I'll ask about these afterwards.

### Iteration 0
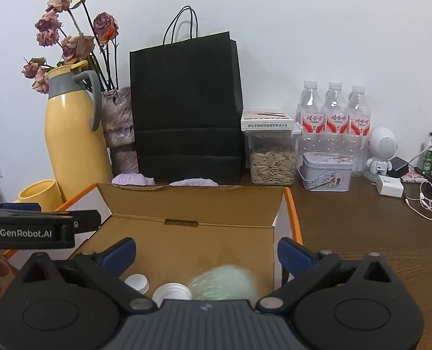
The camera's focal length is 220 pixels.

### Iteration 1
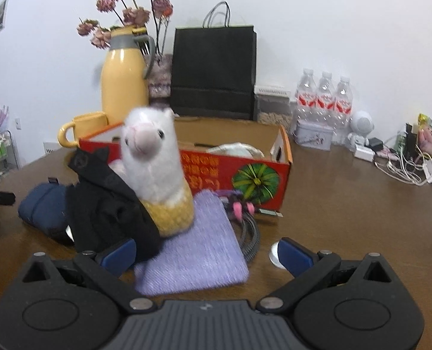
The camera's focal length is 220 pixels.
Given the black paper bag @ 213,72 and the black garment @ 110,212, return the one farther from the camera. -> The black paper bag.
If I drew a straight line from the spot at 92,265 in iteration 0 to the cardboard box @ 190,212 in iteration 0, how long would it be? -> 27.4 cm.
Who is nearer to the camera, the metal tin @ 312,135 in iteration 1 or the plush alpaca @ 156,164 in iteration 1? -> The plush alpaca.
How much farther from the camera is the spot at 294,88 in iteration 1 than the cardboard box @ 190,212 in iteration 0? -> 30.9 cm.
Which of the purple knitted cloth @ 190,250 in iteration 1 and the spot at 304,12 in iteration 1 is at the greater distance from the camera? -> The spot at 304,12 in iteration 1.
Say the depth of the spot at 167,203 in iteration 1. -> 17.9 cm.
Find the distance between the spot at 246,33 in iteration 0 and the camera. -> 46.1 cm.
